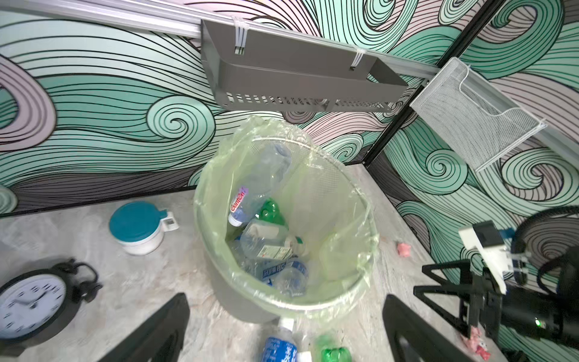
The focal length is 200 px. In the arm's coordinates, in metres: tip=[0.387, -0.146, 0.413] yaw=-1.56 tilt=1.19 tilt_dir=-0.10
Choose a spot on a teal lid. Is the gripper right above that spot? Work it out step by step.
Teal lid: at (135, 219)
Going straight down, the gripper lands at: (227, 357)
Error right in the picture ≈ -0.219 m
Error up in the picture ≈ 0.197 m
Picture right, in the arm's axes = (cos(yaw), sin(yaw)) = (cos(-1.56), sin(-1.56)) = (0.011, -1.000)
Picture up, in the arm's axes = (-sin(yaw), cos(yaw)) = (1.000, 0.011)
Move = error right * picture right + error up * picture up = -0.219 * (0.011, -1.000) + 0.197 * (1.000, 0.011) = (0.195, 0.221) m
Goal = tip + move = (0.387, -0.146) + (0.195, 0.221) = (0.582, 0.075) m
Distance to move = sqrt(0.195^2 + 0.221^2) = 0.295 m
Lined up (within 0.02 m)? 0.295 >= 0.02, so no
